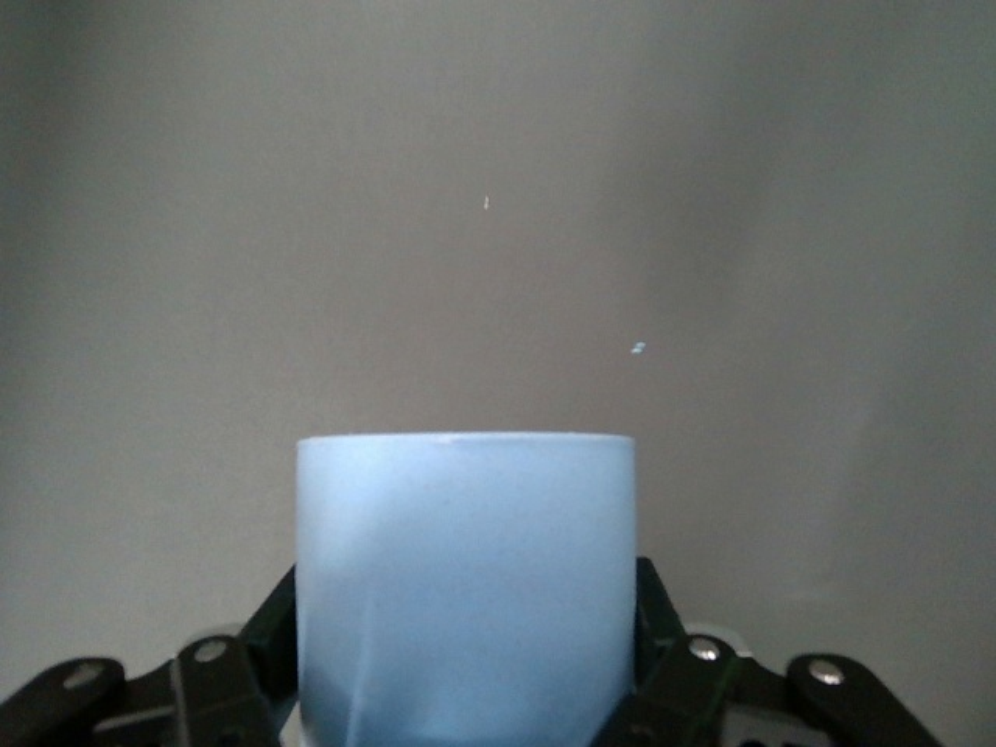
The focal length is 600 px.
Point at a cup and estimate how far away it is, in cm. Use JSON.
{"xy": [469, 559], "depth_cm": 9.8}
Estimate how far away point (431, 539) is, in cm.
9.8
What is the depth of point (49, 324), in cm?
44.2
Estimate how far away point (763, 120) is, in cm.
44.3
